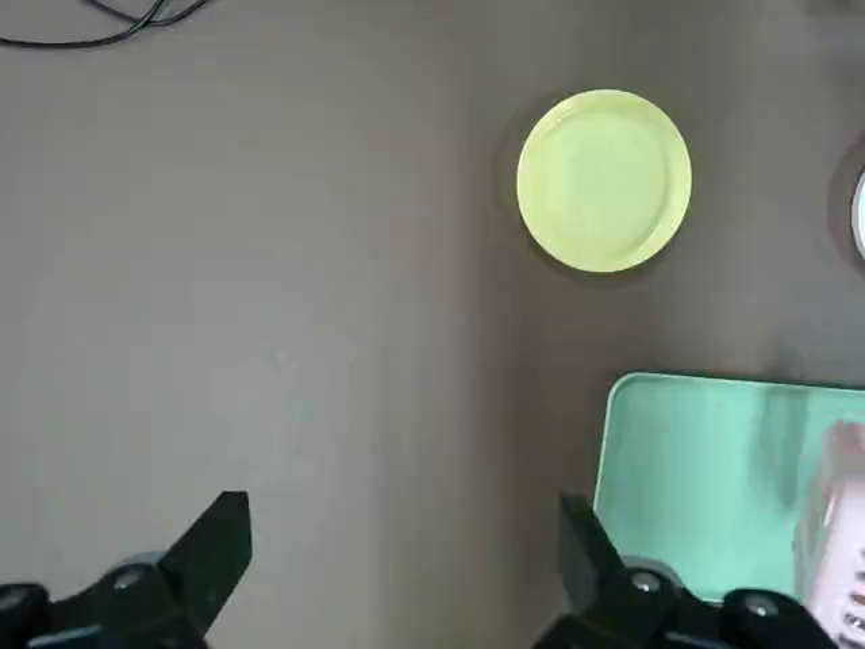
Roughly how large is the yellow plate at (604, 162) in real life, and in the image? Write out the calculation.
Physical size ≈ 18.4 cm
Opposite edges: (604, 91), (604, 271)
Size in pixels = 271 - 91 = 180 px
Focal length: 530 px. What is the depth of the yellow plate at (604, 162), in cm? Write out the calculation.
Distance = focal length · physical size / size in pixels = 530 · 18.4 / 180 = 54.2 cm
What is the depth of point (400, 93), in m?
0.540
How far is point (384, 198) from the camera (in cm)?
55.1
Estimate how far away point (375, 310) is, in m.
0.564
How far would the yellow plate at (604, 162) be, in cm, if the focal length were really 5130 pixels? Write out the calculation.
Distance = focal length · physical size / size in pixels = 5130 · 18.4 / 180 = 524.4 cm
